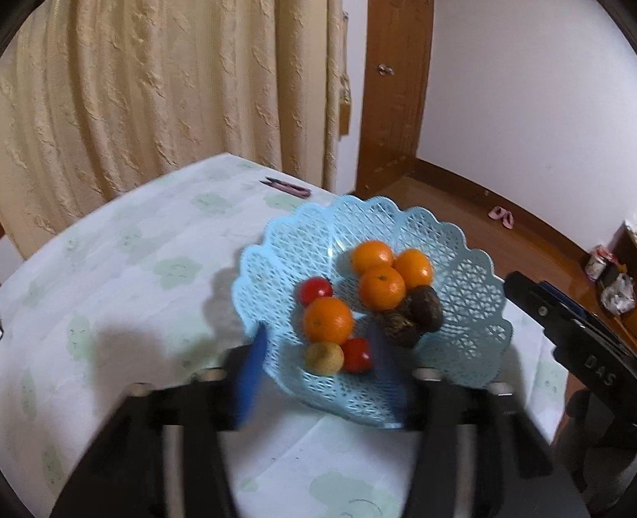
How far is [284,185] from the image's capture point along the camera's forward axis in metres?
0.391

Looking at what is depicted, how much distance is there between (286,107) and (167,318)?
81.5 centimetres

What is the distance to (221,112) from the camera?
0.627 m

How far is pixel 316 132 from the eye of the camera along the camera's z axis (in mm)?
868

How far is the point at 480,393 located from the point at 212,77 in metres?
0.830

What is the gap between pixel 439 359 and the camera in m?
0.172

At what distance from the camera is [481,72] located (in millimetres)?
1319

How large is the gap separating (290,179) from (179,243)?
21.3cm

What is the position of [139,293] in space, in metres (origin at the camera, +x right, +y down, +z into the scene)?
(-0.196, 0.037, 0.225)

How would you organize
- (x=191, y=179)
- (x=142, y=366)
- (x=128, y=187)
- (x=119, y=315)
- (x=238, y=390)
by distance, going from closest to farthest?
(x=238, y=390), (x=142, y=366), (x=119, y=315), (x=191, y=179), (x=128, y=187)

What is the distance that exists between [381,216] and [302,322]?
14.0cm

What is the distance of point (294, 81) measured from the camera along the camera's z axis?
0.704 m

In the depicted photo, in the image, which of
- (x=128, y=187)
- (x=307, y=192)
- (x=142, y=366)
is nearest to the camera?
(x=142, y=366)

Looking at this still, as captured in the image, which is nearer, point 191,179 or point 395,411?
point 395,411

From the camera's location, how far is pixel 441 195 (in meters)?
2.038

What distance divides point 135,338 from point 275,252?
0.162 metres

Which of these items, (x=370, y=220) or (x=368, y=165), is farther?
(x=368, y=165)

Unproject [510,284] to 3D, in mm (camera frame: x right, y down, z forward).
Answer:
(121, 16, 126)

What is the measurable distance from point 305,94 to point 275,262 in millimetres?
770

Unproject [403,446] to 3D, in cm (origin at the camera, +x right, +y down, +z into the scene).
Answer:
(5.9, 12.9, 13.3)

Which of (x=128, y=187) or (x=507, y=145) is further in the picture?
(x=507, y=145)

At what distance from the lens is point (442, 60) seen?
1476mm

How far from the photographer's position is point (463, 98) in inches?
61.98
